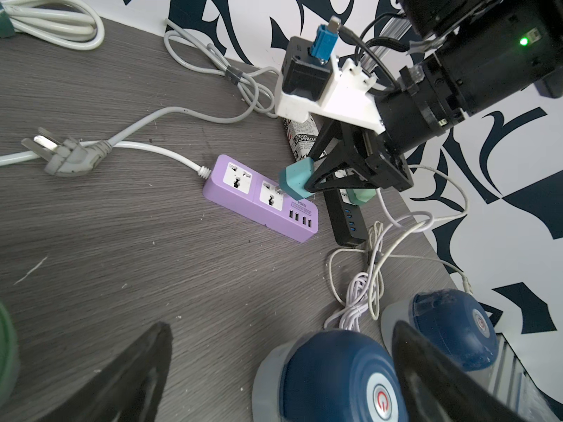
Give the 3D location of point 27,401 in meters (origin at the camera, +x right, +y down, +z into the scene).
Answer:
(-0.158, 0.111, 0.148)

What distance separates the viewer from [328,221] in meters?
0.405

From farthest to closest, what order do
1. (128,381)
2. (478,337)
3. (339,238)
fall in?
(339,238)
(478,337)
(128,381)

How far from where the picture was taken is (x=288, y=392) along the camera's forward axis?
0.175m

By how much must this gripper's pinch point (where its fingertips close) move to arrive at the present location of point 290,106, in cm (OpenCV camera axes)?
(0.9, -12.6, 8.9)

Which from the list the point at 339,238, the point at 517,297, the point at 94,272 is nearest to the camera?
the point at 94,272

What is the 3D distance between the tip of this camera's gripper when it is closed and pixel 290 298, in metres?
0.203

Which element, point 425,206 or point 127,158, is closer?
point 127,158

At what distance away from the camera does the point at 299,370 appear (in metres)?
0.176

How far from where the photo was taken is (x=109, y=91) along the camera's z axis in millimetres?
278

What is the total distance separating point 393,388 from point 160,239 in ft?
0.751

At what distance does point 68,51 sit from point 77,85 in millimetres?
52

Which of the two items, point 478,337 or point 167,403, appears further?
point 478,337

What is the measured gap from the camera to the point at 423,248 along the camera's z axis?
56.1 cm

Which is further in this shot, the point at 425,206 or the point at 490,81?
the point at 425,206

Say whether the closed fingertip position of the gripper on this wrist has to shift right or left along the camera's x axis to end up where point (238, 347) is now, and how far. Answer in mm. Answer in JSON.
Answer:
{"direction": "left", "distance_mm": 40}

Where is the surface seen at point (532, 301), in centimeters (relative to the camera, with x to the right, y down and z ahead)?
(53.9, 18.2, 52.6)

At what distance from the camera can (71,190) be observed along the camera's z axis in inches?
8.28

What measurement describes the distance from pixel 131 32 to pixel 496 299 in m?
0.884

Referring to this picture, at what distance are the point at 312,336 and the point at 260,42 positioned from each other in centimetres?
55.2

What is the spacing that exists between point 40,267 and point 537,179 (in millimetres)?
789

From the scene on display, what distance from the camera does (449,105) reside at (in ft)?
0.605

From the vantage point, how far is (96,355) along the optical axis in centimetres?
17.4

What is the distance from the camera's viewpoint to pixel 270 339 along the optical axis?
256 mm

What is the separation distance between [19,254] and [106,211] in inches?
2.48

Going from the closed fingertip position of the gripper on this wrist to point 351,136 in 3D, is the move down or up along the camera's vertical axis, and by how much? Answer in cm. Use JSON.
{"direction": "up", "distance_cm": 11.0}

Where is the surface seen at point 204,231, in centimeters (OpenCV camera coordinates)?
(-8.7, 2.2, 26.7)
